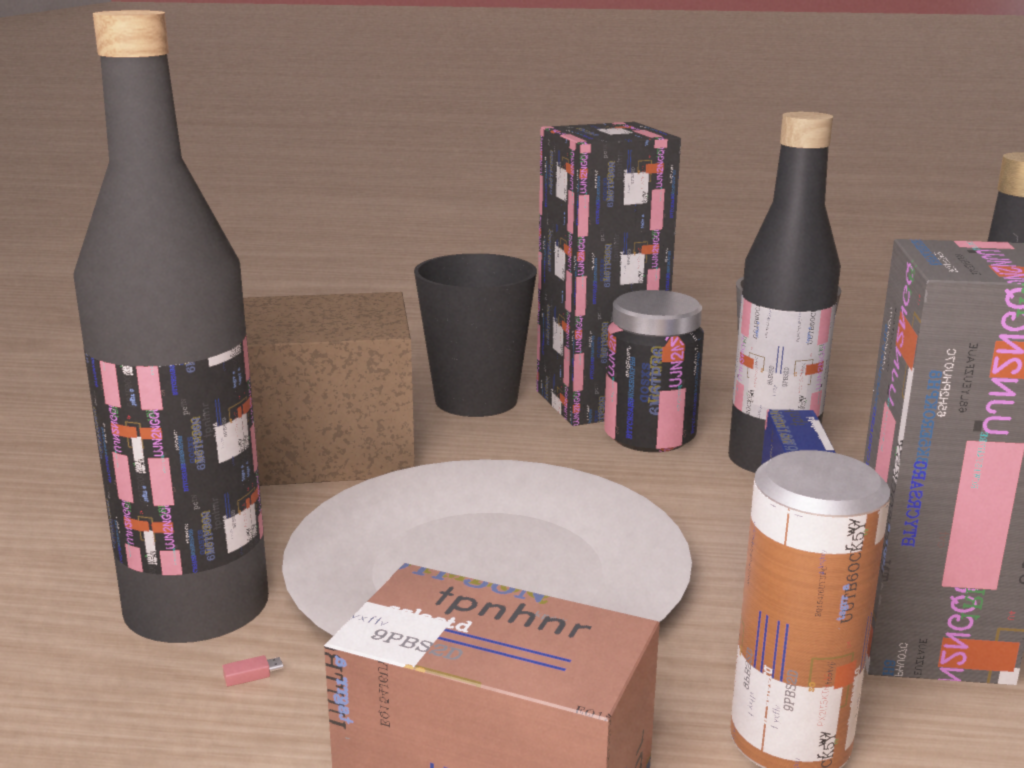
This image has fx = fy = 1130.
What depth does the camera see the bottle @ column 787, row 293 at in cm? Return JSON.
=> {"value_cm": 70.5}
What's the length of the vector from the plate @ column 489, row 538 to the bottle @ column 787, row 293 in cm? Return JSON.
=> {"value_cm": 23.9}
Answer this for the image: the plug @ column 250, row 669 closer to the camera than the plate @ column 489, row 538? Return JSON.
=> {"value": true}
